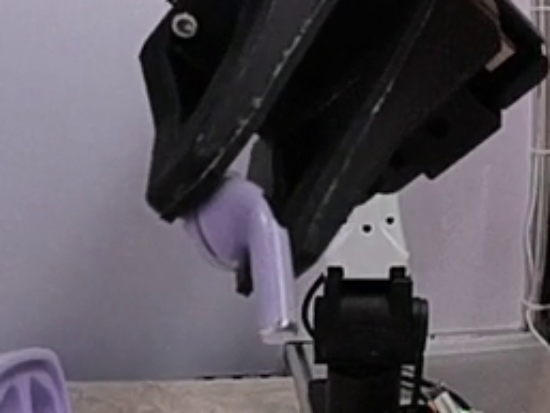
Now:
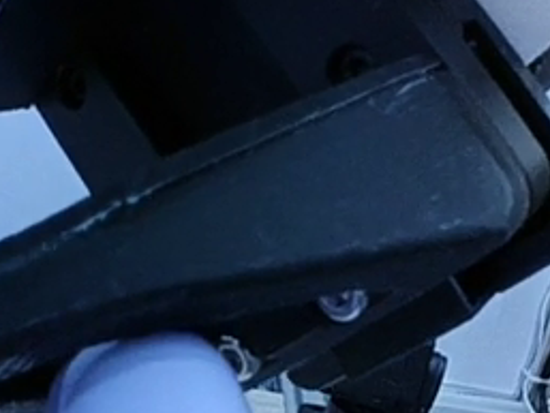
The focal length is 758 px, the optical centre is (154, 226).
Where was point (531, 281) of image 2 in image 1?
[508, 214]
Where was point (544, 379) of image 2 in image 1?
[545, 305]
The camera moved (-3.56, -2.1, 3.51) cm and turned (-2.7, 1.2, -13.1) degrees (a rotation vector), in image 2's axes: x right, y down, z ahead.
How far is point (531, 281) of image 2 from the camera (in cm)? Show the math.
Match in image 1: (508, 214)
Lens distortion: too large to triangulate
Depth ≈ 74.1 cm
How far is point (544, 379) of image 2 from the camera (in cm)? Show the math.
Match in image 1: (545, 305)
Lens distortion: too large to triangulate
Depth ≈ 74.7 cm
